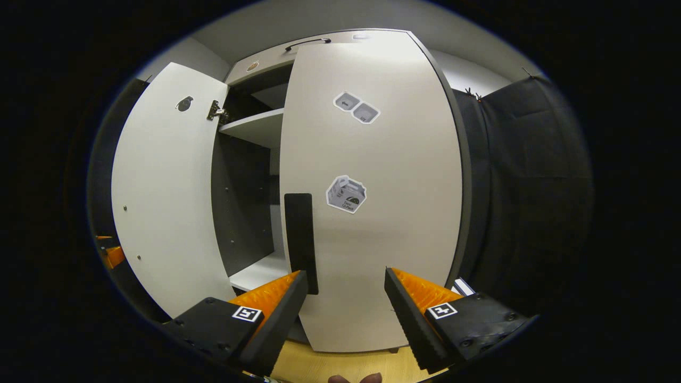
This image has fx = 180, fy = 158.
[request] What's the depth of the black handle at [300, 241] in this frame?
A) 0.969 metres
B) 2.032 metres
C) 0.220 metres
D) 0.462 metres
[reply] C
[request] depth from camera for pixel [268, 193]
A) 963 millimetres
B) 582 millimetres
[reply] B
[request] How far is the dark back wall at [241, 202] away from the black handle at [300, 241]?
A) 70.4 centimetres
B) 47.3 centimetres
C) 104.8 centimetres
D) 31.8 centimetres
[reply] D
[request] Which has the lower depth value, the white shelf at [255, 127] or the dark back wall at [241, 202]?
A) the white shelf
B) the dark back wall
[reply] A
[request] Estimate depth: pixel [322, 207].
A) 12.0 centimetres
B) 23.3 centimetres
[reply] B
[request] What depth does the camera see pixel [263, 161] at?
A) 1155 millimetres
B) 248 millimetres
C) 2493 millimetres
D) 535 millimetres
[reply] D
